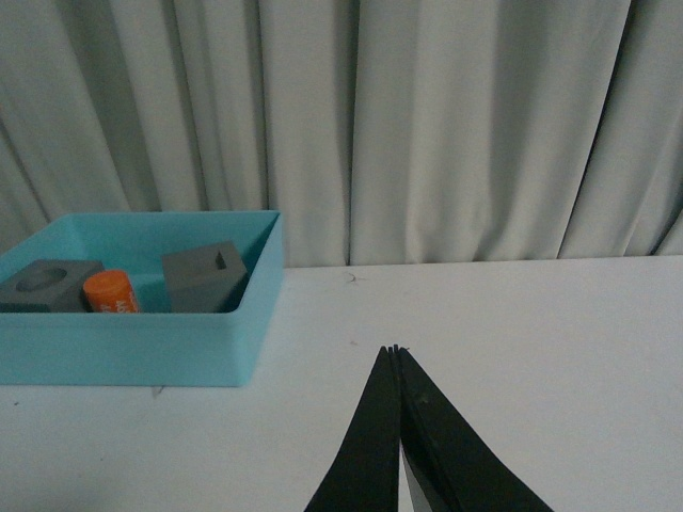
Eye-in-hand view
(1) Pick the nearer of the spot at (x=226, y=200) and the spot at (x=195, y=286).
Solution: the spot at (x=195, y=286)
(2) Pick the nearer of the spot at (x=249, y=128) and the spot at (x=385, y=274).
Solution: the spot at (x=249, y=128)
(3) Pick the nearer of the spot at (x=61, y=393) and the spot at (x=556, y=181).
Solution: the spot at (x=61, y=393)
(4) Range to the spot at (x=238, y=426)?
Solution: 15.9 in
